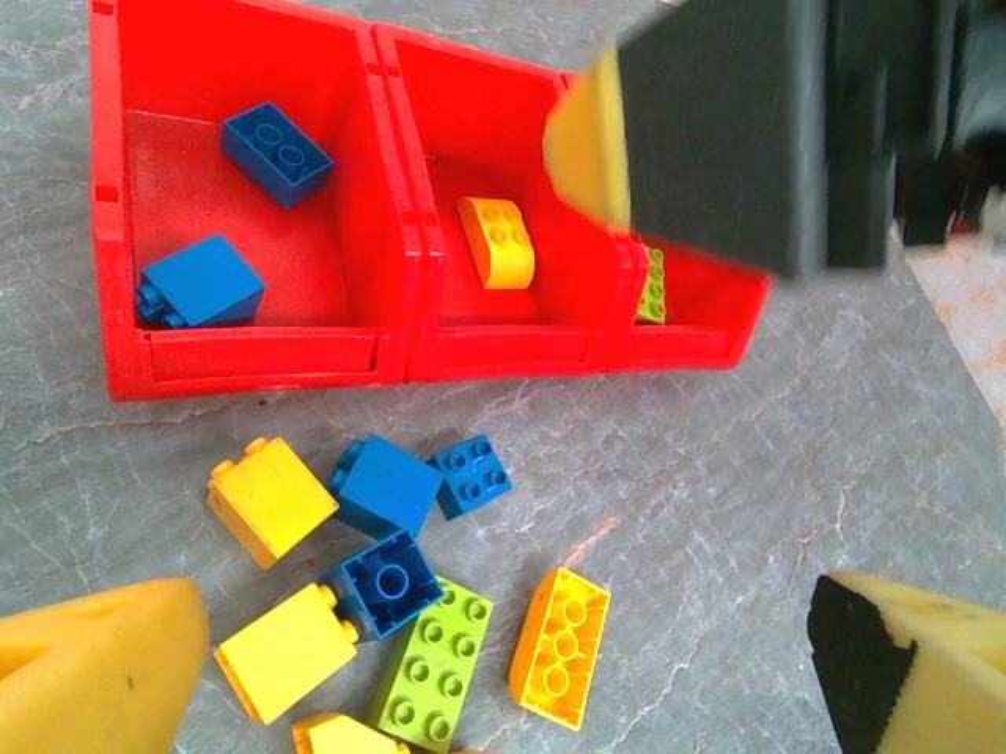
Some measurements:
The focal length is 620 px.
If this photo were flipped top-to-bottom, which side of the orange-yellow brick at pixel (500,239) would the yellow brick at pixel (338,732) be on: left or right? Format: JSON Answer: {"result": "left"}
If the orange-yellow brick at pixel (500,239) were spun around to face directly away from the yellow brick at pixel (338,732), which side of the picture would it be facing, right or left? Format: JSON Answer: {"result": "right"}
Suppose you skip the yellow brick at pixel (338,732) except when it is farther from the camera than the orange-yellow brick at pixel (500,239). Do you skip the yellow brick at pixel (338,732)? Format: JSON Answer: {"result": "yes"}
